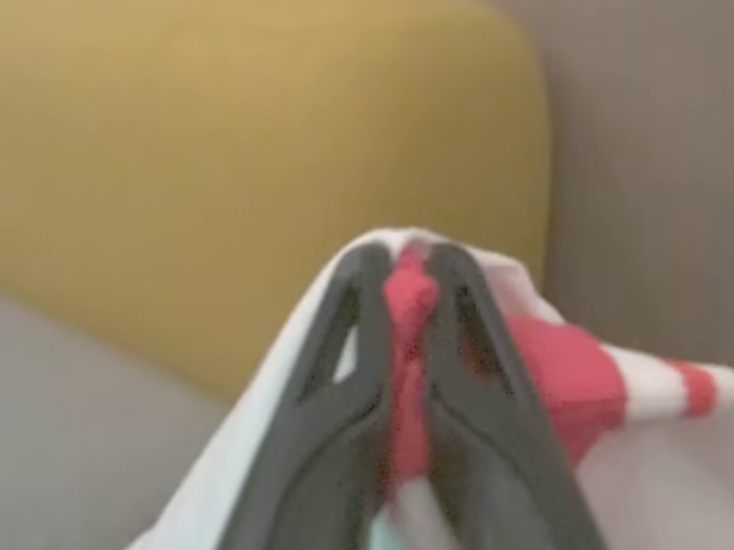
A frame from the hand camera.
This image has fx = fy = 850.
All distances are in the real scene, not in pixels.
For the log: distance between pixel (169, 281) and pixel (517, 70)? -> Approx. 374 mm
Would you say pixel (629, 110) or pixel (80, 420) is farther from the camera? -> Pixel (629, 110)
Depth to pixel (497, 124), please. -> Approx. 737 mm
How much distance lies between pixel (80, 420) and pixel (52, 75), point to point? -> Approx. 375 mm
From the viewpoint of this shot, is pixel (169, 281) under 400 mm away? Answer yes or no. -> No
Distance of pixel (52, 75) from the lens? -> Approx. 853 mm
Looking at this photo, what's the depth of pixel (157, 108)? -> Approx. 753 mm
